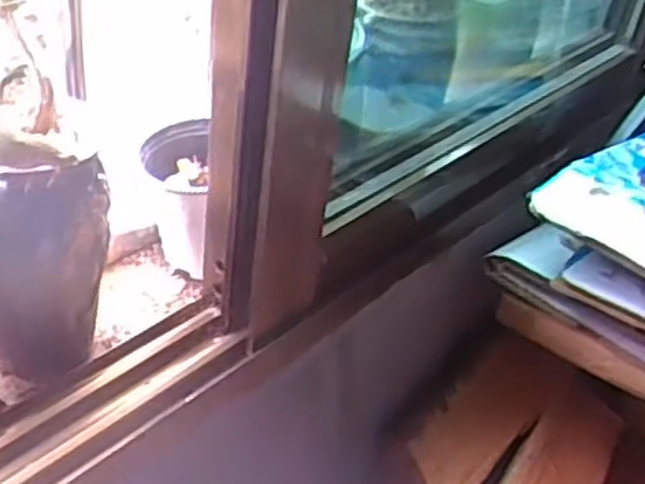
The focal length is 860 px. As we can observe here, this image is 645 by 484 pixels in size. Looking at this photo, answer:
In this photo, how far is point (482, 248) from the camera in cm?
68.5

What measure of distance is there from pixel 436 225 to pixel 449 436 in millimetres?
170

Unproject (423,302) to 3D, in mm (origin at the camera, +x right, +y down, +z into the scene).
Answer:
(77, 46, 659)

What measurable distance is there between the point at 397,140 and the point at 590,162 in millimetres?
165

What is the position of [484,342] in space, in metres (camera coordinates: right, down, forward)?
(0.135, 0.084, 0.726)

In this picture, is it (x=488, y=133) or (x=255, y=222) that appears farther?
(x=488, y=133)

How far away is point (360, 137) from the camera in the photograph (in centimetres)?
62.2

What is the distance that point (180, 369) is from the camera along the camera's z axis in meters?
0.499

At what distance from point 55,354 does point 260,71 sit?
0.199m

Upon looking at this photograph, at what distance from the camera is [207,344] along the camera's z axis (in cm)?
51.6

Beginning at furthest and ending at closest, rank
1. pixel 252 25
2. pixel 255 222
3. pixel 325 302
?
pixel 325 302 → pixel 255 222 → pixel 252 25

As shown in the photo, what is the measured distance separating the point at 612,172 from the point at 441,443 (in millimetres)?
251

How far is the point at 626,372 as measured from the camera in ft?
2.072

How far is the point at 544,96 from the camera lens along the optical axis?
2.565 feet

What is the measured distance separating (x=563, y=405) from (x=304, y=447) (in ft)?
0.917

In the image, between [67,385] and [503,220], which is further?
[503,220]

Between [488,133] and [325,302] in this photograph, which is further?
[488,133]

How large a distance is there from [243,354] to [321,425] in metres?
0.123

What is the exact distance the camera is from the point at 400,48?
69.7 cm

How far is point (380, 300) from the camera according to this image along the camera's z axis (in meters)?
0.623

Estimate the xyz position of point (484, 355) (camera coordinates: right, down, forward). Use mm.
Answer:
(135, 96, 729)

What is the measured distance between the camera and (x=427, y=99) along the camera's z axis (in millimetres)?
711

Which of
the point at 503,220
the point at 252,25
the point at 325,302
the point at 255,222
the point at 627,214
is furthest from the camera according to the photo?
the point at 503,220
